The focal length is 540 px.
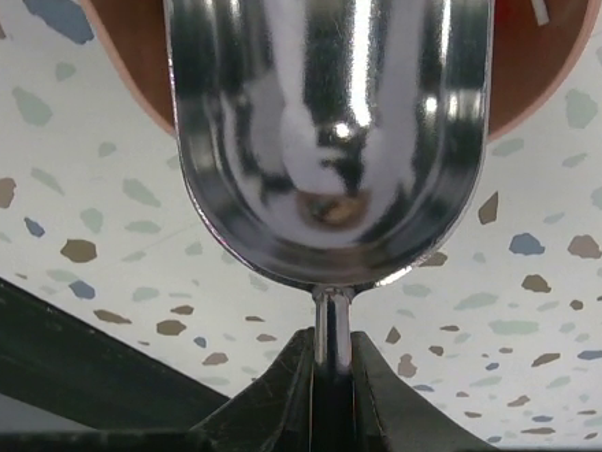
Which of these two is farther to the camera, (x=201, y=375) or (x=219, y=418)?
(x=201, y=375)

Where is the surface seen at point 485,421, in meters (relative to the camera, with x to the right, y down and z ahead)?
(0.136, 0.144, 0.379)

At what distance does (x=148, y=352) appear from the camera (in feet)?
1.040

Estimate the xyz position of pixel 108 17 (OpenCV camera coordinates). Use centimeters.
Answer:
(-4.2, -4.5, 12.4)

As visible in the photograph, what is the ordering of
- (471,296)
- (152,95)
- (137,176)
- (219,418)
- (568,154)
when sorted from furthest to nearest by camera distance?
1. (471,296)
2. (137,176)
3. (568,154)
4. (152,95)
5. (219,418)

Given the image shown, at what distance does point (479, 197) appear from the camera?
0.208 m

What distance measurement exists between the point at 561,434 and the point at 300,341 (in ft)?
1.193

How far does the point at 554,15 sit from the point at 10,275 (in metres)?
0.252

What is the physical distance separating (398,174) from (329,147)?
1.4 centimetres

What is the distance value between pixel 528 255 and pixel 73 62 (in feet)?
0.628

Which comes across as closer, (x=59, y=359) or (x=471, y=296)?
(x=471, y=296)

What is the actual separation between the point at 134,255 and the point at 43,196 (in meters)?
0.045

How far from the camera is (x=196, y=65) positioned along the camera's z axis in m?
0.095

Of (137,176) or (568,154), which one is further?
(137,176)

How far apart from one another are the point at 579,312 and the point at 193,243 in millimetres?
195

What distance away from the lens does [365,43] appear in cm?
9.1

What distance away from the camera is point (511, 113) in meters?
0.128

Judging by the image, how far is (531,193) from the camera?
8.06 inches

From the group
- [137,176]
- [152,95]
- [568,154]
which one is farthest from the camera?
[137,176]

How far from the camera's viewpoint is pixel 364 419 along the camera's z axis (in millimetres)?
82

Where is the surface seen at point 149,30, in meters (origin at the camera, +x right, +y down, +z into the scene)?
(-0.036, -0.046, 0.135)

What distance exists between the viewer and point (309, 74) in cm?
9.3

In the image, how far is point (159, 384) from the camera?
1.120 feet
